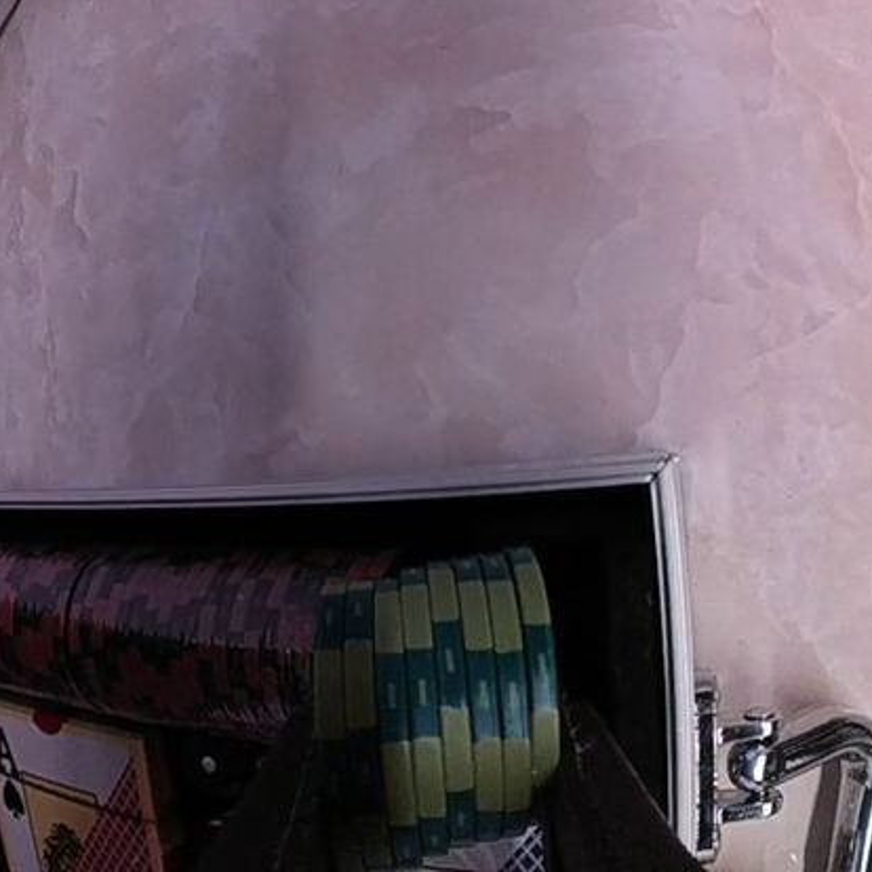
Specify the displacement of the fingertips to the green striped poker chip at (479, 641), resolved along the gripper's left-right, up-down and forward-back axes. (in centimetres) 0.4 cm to the right, 2.3 cm up and 0.3 cm back, gripper frame.
